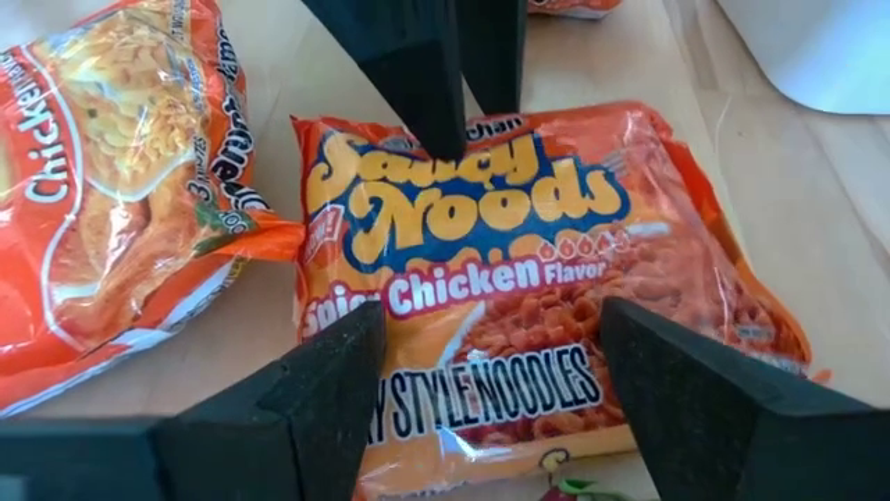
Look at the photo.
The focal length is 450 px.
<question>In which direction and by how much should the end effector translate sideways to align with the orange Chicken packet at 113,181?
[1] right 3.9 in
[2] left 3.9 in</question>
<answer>2</answer>
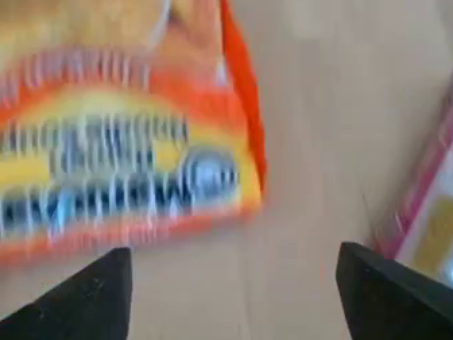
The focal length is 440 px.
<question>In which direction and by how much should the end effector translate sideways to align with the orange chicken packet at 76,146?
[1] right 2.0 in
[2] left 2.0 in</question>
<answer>2</answer>
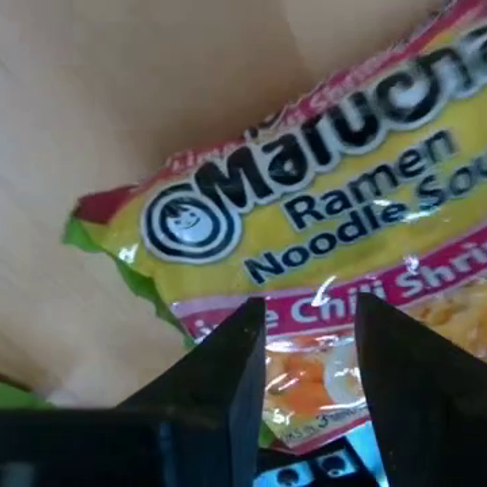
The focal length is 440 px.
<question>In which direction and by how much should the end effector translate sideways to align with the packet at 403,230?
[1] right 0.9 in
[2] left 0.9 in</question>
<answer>1</answer>
